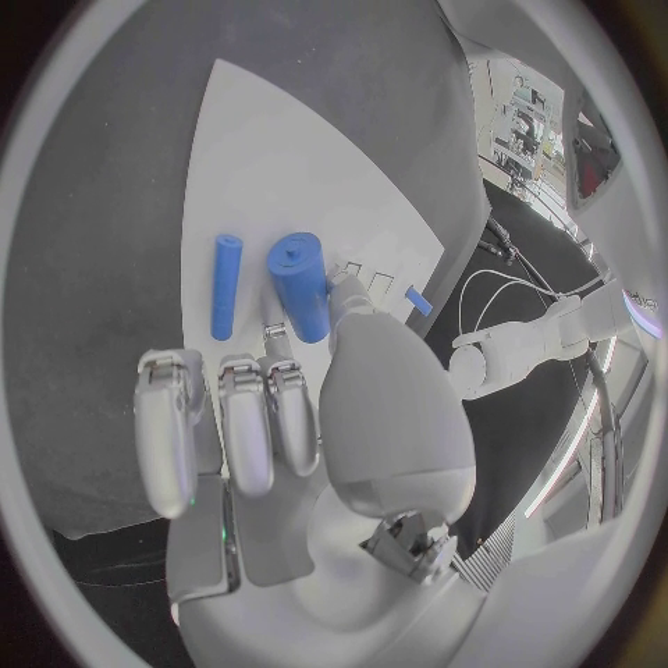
Estimate the distance from the camera to point [354, 131]. Roughly is fine. 99 millimeters
Let me check the distance from point [479, 407] to point [176, 292]. Roughly is fine. 1058 millimeters
Estimate depth: point [313, 124]. Roughly is fine. 83 millimeters
